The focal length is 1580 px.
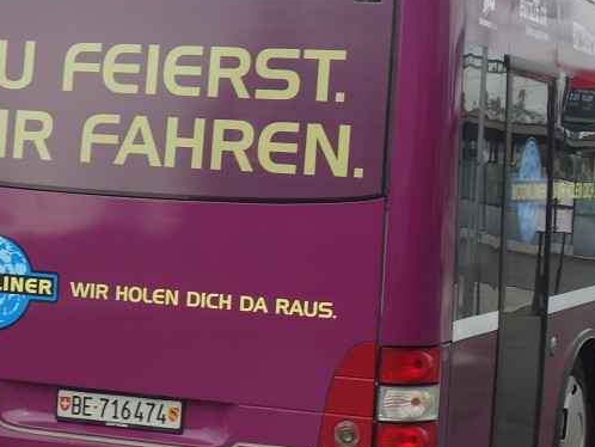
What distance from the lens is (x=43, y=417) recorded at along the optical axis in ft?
20.5

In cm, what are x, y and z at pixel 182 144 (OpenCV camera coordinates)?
(-44, -30, 605)

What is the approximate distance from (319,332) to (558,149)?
2128 mm

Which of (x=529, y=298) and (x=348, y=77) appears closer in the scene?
(x=348, y=77)

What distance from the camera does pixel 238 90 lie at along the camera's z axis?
5995mm

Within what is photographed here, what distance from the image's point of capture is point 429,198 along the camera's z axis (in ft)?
18.9

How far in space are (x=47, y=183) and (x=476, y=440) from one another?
6.58 feet

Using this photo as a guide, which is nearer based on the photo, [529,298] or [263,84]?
[263,84]

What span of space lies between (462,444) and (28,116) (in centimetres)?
215

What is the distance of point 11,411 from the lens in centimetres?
629

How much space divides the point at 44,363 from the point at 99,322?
0.96 ft

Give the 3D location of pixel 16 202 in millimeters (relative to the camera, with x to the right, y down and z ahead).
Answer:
(-1117, -83, 6263)

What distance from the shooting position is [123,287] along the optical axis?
20.0 feet

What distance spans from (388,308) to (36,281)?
1.44m

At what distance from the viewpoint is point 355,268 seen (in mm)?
5809

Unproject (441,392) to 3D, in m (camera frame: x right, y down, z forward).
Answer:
(0.54, 0.63, 5.89)

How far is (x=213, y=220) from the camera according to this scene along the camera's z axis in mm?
6002

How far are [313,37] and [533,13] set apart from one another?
1490 millimetres

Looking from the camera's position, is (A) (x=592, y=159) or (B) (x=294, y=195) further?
(A) (x=592, y=159)

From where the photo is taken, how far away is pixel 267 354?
5921 millimetres

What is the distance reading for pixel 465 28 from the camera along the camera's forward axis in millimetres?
5972
